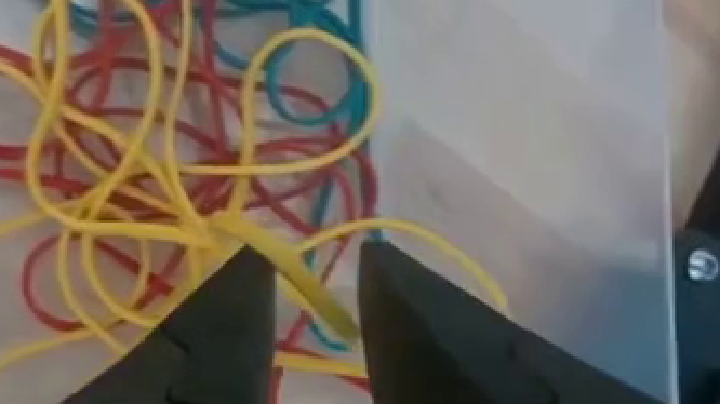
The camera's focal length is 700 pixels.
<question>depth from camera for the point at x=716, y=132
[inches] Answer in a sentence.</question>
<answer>The distance between the camera and the point at x=716, y=132 comes out to 9.6 in.</answer>
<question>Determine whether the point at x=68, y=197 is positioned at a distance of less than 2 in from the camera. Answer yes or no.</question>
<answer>no</answer>
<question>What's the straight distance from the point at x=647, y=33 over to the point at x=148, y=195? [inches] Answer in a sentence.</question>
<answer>Measured point to point, the point at x=647, y=33 and the point at x=148, y=195 are 6.5 in apart.</answer>
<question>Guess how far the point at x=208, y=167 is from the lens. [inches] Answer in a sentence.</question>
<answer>The distance from the camera to the point at x=208, y=167 is 6.2 in.</answer>
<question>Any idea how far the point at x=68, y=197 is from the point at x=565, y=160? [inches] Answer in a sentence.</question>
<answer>The actual distance between the point at x=68, y=197 and the point at x=565, y=160 is close to 5.6 in.</answer>
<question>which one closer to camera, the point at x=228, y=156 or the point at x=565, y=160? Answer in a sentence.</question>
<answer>Between the point at x=228, y=156 and the point at x=565, y=160, the lens is nearest to the point at x=228, y=156.</answer>
